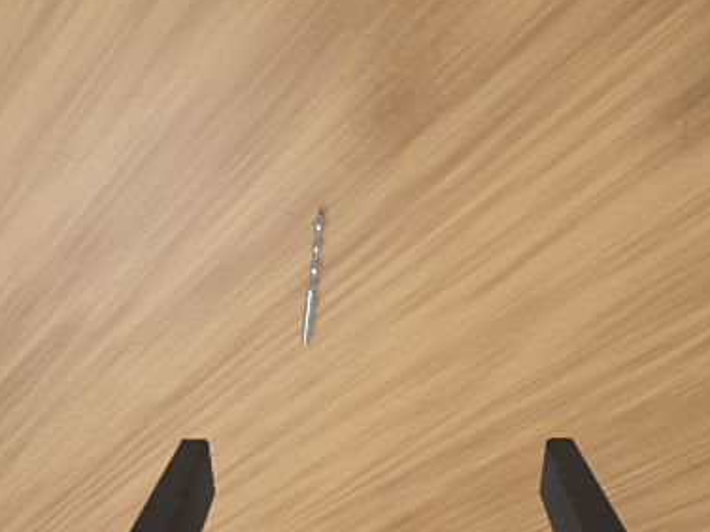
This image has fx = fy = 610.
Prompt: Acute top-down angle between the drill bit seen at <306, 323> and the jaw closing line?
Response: Approx. 81 deg

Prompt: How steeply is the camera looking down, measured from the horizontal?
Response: Approx. 53 deg

